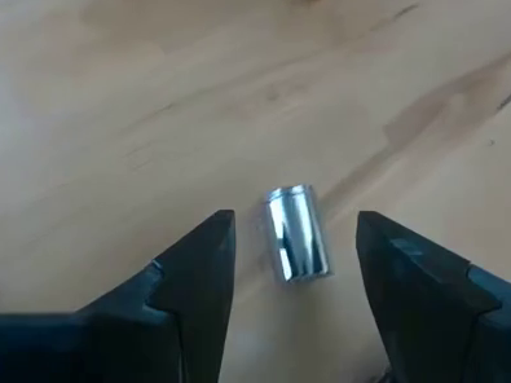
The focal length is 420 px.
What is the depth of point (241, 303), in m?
0.118
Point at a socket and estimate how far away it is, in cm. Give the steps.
Pixel: (294, 234)
Opposite edges: (286, 188), (304, 279)
Size in the image = sqrt((304 - 286)^2 + (279 - 188)^2) = 93 px
True size ≈ 2.6 cm
Distance = focal length * true size / size in the image = 420 * 2.6 / 93 = 11.7 cm
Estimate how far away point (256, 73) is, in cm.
14.9
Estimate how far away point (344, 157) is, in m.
0.142
